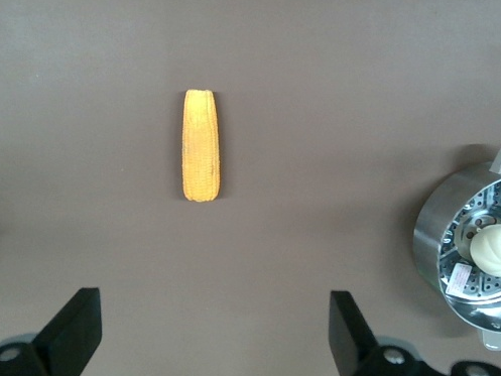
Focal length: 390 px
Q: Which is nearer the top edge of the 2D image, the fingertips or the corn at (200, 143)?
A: The corn at (200, 143).
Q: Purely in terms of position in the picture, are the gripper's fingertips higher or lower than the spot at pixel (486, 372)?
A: Higher.
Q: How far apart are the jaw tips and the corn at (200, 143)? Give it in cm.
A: ~36.7 centimeters.
